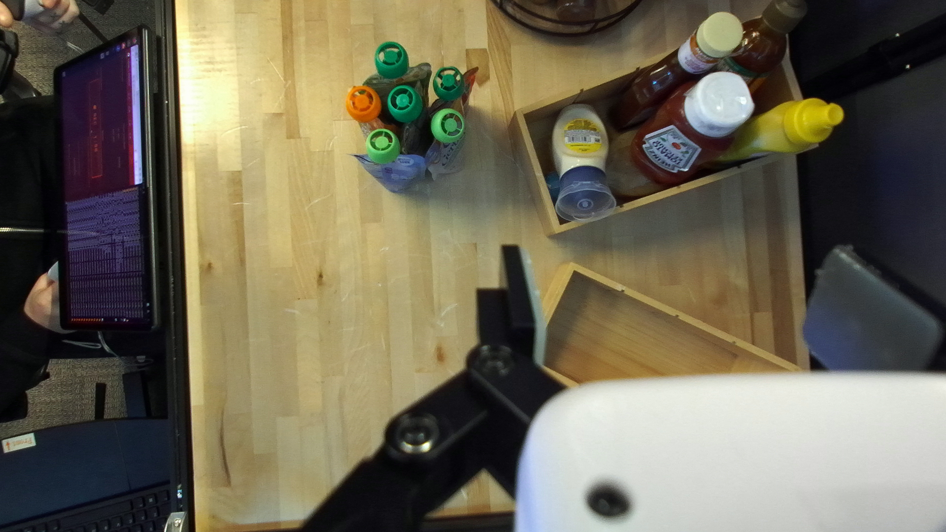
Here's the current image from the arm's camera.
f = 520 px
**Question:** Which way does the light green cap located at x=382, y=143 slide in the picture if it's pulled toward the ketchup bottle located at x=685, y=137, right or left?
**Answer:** Right.

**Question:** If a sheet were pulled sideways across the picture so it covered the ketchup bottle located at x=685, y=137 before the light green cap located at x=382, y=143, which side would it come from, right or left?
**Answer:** Right.

